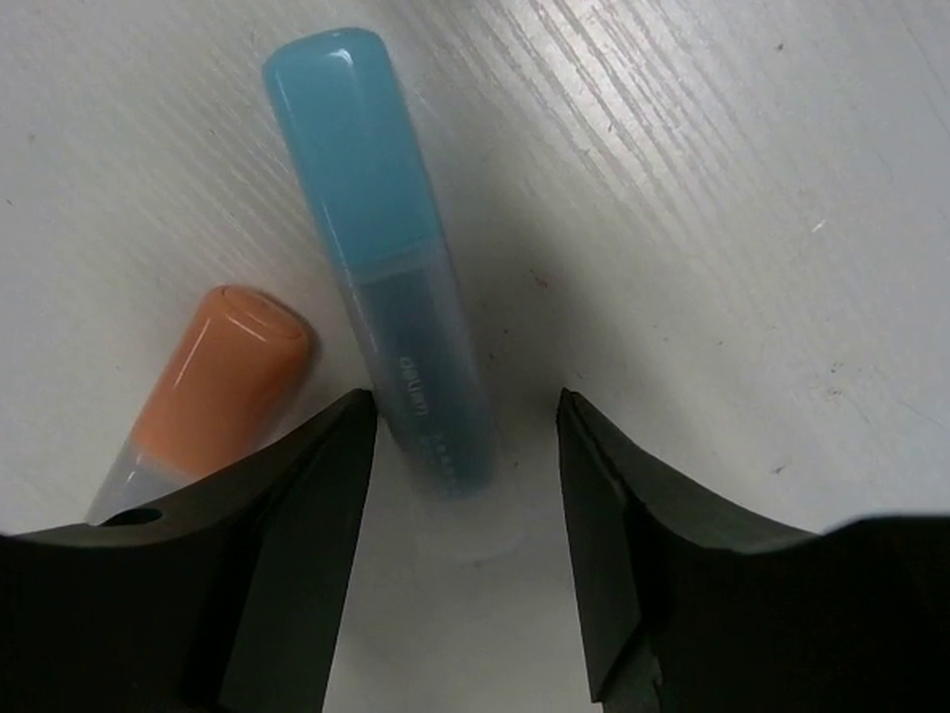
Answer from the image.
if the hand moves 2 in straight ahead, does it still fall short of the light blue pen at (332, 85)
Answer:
no
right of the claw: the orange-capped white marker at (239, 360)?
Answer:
no
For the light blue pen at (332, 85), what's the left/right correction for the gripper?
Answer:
Around 2.3 cm left.
